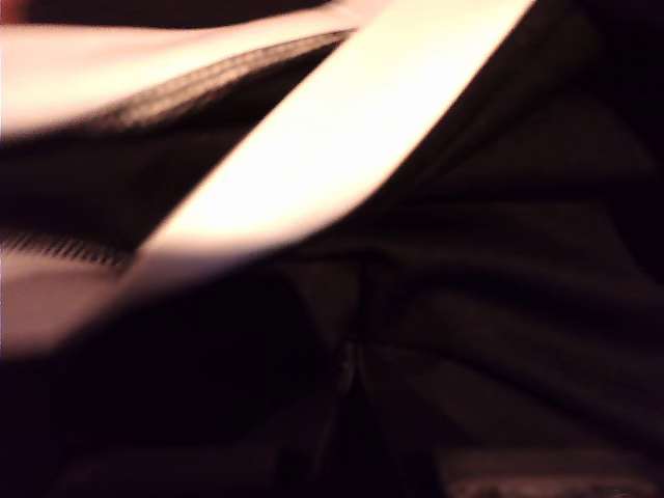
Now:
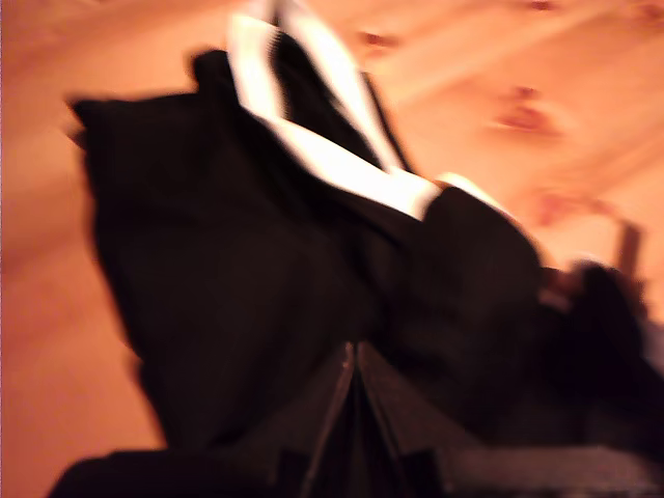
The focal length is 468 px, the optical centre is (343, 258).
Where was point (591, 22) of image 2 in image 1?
out of view
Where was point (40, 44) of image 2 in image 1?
out of view
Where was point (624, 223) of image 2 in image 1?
out of view
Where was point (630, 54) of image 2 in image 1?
out of view
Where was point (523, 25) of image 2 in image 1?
out of view
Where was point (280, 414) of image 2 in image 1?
on the gripper
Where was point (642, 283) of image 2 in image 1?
out of view
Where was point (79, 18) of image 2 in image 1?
out of view
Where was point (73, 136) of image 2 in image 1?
out of view
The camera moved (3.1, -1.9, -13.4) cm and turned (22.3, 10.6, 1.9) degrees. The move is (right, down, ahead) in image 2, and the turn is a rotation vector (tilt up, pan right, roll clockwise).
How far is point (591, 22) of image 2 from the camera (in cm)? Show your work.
Match in image 1: out of view, so can't triangulate
Estimated depth: about 41.3 cm
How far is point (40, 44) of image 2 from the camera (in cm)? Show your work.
Match in image 1: out of view, so can't triangulate
Estimated depth: about 33.2 cm
